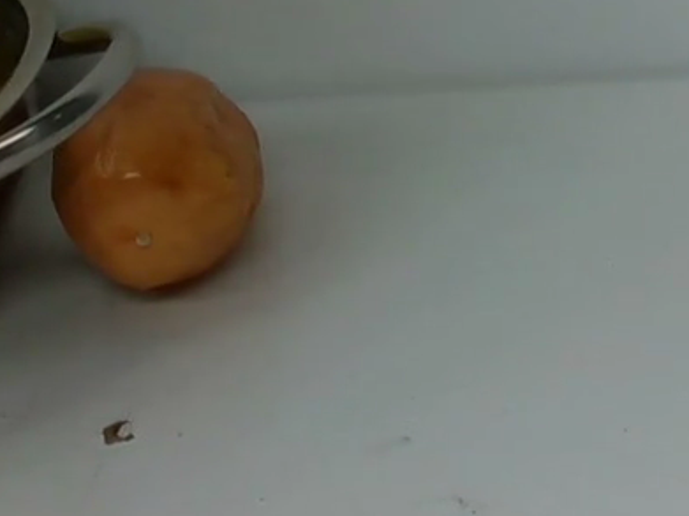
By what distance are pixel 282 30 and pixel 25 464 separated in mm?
230

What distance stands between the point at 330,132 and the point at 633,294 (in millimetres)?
163

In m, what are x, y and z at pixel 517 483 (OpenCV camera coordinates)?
(0.043, 0.056, 0.397)

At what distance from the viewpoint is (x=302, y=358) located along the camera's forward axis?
460mm

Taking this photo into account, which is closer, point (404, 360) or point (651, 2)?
point (404, 360)

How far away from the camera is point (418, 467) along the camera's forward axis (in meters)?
0.409

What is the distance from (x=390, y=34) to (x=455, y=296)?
6.31 inches

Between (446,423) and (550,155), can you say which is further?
(550,155)

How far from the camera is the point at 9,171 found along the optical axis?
44.9 centimetres

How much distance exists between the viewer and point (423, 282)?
0.486 metres

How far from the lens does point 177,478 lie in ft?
1.382

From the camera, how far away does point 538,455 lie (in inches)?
15.94

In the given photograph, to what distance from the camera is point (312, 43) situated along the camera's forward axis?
2.003 ft

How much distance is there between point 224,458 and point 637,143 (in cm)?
19.7

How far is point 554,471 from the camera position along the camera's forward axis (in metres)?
0.398

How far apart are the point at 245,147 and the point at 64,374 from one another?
0.295ft

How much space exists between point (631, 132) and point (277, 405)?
0.179 meters

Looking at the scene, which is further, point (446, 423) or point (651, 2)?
point (651, 2)

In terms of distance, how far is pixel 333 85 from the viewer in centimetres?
62.0

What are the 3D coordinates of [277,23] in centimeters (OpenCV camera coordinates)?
(-2.5, -8.9, 60.9)

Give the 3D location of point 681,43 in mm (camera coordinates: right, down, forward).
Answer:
(124, -80, 582)
